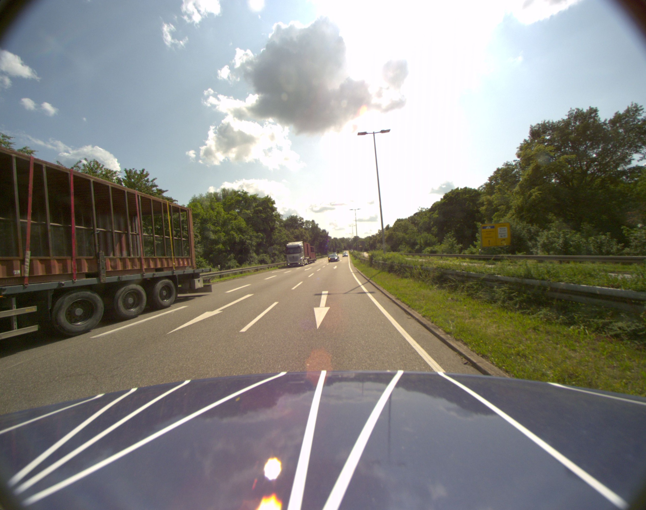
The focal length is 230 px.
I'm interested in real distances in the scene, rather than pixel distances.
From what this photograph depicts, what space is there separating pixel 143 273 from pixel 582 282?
34.6 ft

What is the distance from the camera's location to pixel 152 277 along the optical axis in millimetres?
7440

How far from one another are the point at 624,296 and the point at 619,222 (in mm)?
31504

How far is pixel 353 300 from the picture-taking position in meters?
8.16

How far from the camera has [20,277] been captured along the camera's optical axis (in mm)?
4300

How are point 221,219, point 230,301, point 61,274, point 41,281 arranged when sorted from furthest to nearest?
point 221,219 → point 230,301 → point 61,274 → point 41,281

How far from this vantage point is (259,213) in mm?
41463

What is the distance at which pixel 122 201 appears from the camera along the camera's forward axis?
652cm

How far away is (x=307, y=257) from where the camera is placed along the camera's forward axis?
3907 cm

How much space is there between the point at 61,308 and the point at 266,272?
74.4ft

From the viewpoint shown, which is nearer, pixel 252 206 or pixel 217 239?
pixel 217 239

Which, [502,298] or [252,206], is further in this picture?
[252,206]

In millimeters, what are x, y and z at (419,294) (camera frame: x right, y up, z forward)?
(3175, -1244, 7534)

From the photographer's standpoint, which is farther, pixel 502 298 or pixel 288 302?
pixel 288 302

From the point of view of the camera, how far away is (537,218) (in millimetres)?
23885

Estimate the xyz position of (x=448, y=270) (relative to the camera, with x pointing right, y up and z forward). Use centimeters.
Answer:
(415, -43, 755)

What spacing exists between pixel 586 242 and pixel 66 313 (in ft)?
90.2

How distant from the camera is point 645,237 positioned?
14935 mm

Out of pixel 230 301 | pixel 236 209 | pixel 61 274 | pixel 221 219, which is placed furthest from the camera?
pixel 236 209

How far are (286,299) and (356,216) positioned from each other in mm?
39226

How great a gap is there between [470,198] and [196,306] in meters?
64.0

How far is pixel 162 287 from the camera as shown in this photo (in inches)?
304

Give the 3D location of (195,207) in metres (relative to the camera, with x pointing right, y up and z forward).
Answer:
(-15.66, 6.15, 27.60)
